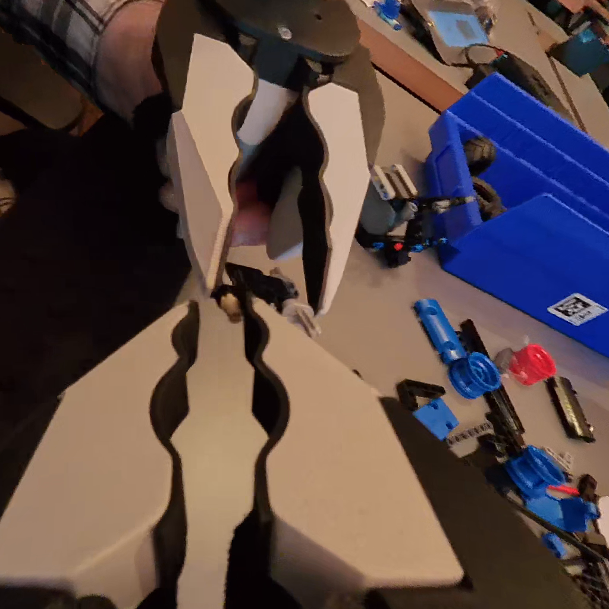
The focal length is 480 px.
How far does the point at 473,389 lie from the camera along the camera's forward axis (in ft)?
1.255

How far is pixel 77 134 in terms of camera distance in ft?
1.523

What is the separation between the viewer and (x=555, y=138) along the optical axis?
0.604 m

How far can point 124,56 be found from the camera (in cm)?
25.5

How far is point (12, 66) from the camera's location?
0.438m

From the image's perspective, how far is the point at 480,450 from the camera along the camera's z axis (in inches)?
13.95

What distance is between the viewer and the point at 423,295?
0.440m

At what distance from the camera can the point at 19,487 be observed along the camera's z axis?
66mm

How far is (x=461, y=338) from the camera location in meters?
0.419
